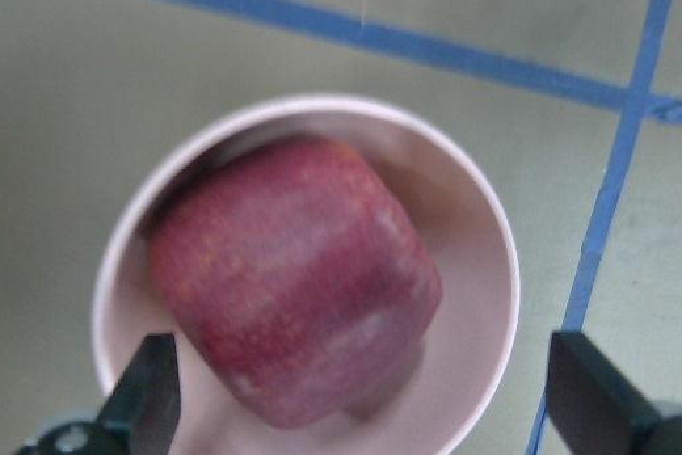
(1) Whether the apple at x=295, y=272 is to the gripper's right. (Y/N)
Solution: N.
